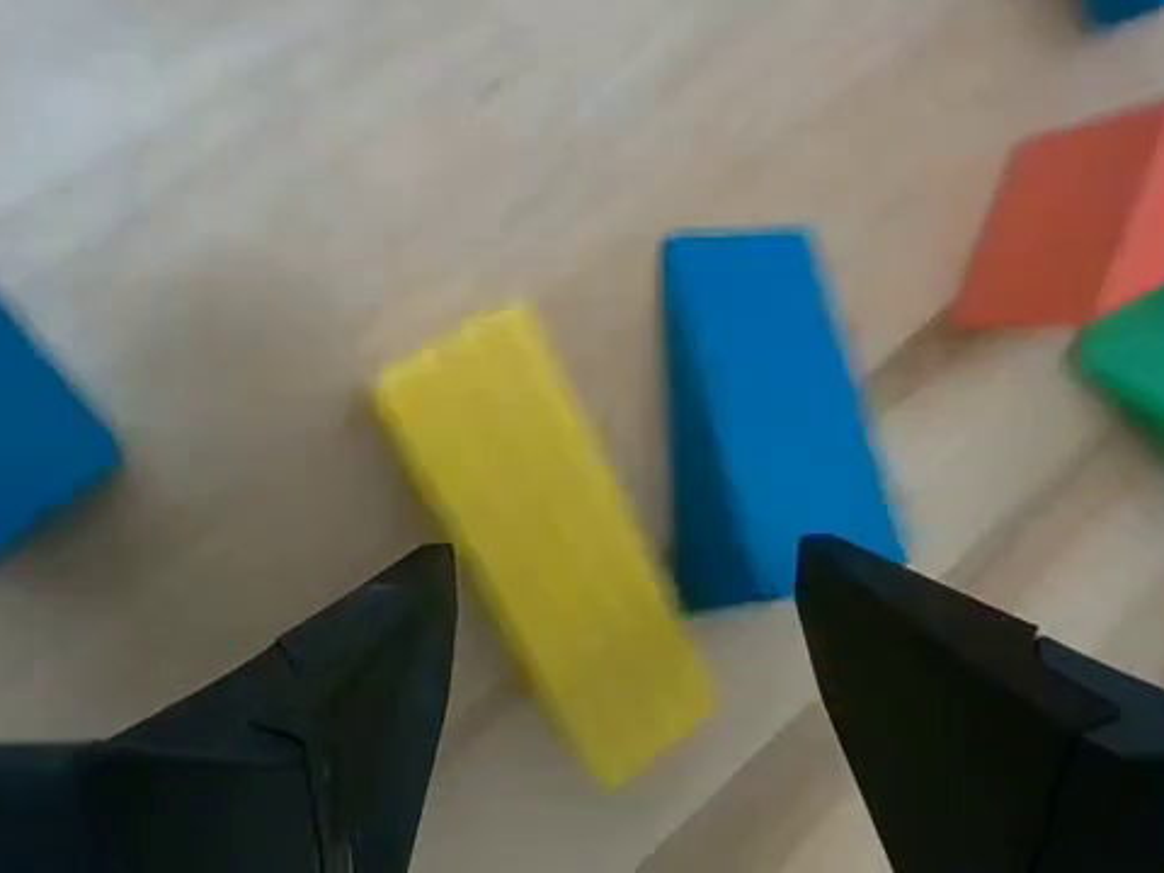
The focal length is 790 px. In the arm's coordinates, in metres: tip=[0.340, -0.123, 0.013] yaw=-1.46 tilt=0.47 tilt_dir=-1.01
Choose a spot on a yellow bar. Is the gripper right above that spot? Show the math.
Yellow bar: pixel (544, 539)
Where the gripper would land: (602, 572)
Gap right in the picture ≈ -0.008 m
Gap up in the picture ≈ 0.006 m
Picture right, in the arm's axes = (cos(yaw), sin(yaw)) = (cos(-1.46), sin(-1.46)) = (0.111, -0.994)
Picture up, in the arm's axes = (-sin(yaw), cos(yaw)) = (0.994, 0.111)
Move = gap right × picture right + gap up × picture up = -0.008 × (0.111, -0.994) + 0.006 × (0.994, 0.111) = (0.005, 0.009) m
Target = tip + move = (0.340, -0.123) + (0.005, 0.009) = (0.345, -0.114) m
Length of the move = √(0.005² + 0.009²) = 0.010 m
Lined up (within 0.02 m)? 0.010 < 0.02, so yes
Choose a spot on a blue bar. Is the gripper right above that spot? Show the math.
Blue bar: pixel (769, 415)
Where the gripper would land: (602, 572)
Gap right in the picture ≈ 0.029 m
Gap up in the picture ≈ 0.021 m
Picture right, in the arm's axes = (cos(yaw), sin(yaw)) = (cos(-1.46), sin(-1.46)) = (0.111, -0.994)
Picture up, in the arm's axes = (-sin(yaw), cos(yaw)) = (0.994, 0.111)
Move = gap right × picture right + gap up × picture up = 0.029 × (0.111, -0.994) + 0.021 × (0.994, 0.111) = (0.024, -0.026) m
Target = tip + move = (0.340, -0.123) + (0.024, -0.026) = (0.364, -0.149) m
Length of the move = √(0.024² + (-0.026)²) = 0.035 m
Lined up (within 0.02 m)? 0.035 ≥ 0.02, so no
